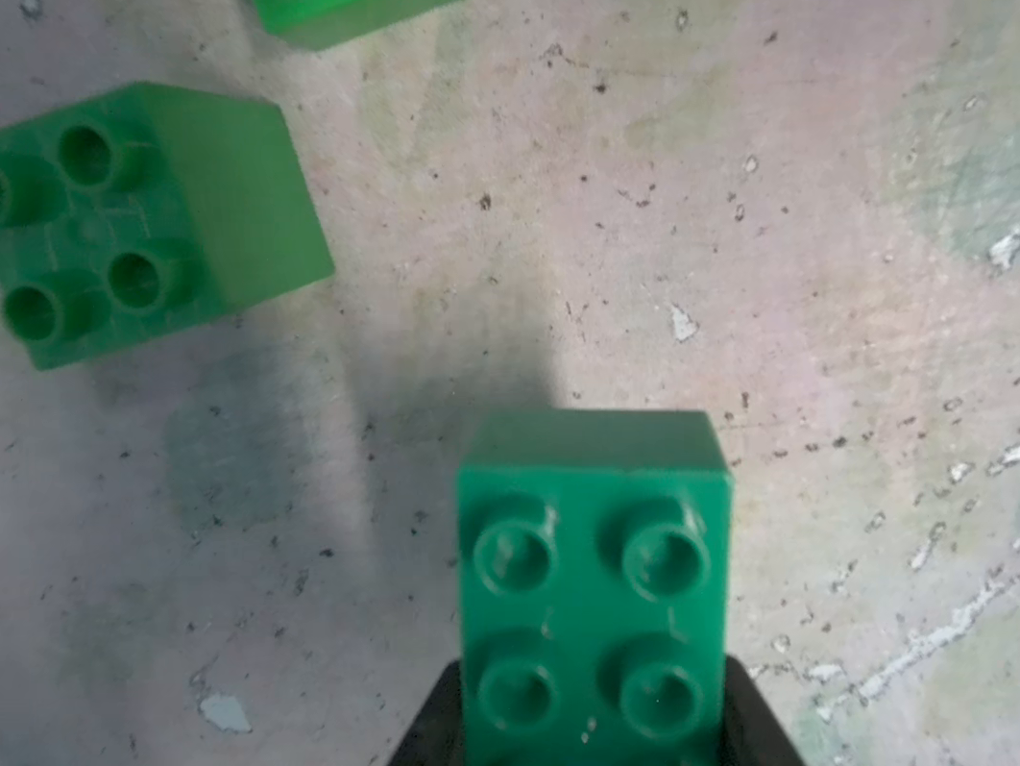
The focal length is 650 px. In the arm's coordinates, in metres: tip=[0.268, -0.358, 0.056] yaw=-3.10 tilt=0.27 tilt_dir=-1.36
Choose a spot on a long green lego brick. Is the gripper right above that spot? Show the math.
Long green lego brick: pixel (595, 612)
Going straight down, the gripper lands at: (592, 668)
Gap right in the image ≈ 0.002 m
Gap up in the image ≈ 0.023 m
Image right, in the arm's axes = (cos(yaw), sin(yaw)) = (cos(-3.10), sin(-3.10)) = (-0.999, -0.042)
Image up, in the arm's axes = (-sin(yaw), cos(yaw)) = (0.042, -0.999)
Move = gap right × image right + gap up × image up = 0.002 × (-0.999, -0.042) + 0.023 × (0.042, -0.999) = (-0.001, -0.023) m
Target = tip + move = (0.268, -0.358) + (-0.001, -0.023) = (0.267, -0.381) m
Distance to move = √((-0.001)² + (-0.023)²) = 0.023 m
Lined up (within 0.02 m)? 0.023 ≥ 0.02, so no
